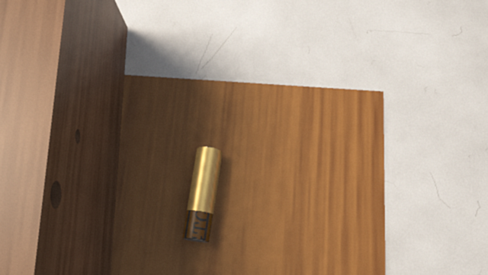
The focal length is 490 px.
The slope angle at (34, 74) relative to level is 0°.
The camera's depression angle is 73°.
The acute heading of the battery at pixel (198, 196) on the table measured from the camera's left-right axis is 83°.
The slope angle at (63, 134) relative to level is 90°.
